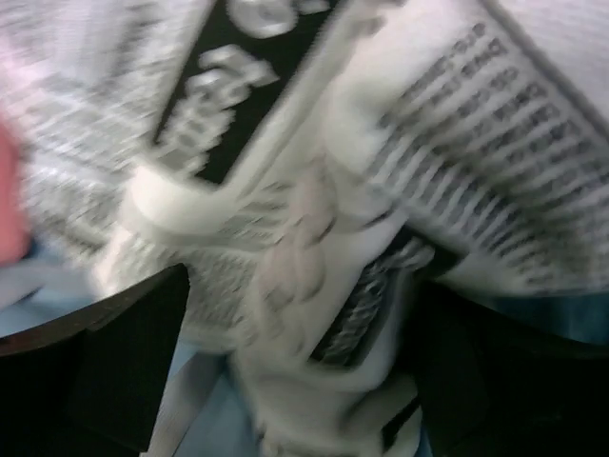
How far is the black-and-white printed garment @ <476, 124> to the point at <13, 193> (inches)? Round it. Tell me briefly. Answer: 9 inches
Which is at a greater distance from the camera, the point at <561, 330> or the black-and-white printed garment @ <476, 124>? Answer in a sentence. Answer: The point at <561, 330> lies farther out.
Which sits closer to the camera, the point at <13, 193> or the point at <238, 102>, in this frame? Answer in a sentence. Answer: It looks like the point at <238, 102> is nearer.
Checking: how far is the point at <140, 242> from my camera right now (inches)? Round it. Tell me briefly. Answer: Close to 6 inches.
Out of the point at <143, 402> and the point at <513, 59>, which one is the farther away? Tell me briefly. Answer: The point at <143, 402>.
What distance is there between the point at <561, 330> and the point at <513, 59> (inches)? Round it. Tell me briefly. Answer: Around 3 inches, point to point.
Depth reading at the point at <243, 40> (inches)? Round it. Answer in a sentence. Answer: It's roughly 4 inches from the lens.
